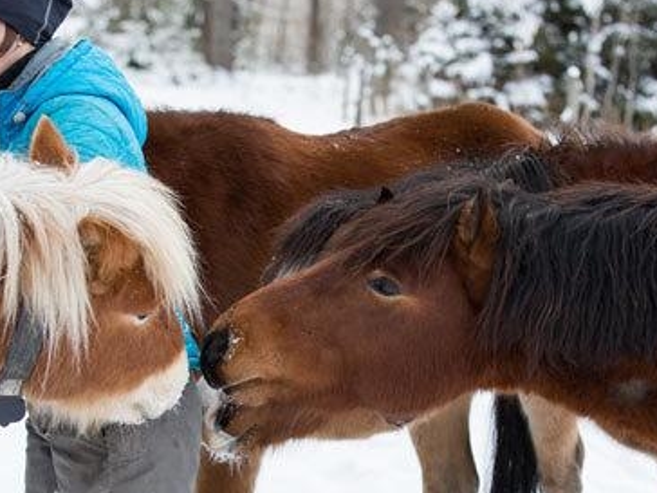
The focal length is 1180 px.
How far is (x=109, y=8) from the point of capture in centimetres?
2354

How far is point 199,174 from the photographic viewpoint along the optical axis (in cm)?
394

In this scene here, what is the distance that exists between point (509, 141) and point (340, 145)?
67cm

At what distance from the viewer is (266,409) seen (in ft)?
9.46

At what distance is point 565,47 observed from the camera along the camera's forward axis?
52.5 ft

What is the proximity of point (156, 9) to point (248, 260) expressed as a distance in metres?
23.0

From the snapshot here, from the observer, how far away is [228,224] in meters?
3.95

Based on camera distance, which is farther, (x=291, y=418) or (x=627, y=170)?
(x=627, y=170)

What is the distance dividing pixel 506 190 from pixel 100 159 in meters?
1.00

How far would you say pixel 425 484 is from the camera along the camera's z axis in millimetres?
4958

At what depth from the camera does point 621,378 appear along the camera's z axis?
9.34ft

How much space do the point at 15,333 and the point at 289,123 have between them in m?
13.4

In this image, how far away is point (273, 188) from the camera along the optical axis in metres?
4.04

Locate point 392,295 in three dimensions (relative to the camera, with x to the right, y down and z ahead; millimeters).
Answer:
(154, 117, 2833)

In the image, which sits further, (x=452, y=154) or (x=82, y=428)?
(x=452, y=154)

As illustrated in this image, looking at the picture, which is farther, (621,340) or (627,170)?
(627,170)

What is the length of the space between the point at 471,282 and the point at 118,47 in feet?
64.7

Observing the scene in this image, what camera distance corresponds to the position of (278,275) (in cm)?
330

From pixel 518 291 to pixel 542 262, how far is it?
88 mm

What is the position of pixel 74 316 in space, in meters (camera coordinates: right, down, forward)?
(-0.59, 0.16, 2.70)

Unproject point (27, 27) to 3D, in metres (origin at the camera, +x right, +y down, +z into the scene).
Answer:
(-0.78, -0.57, 3.05)
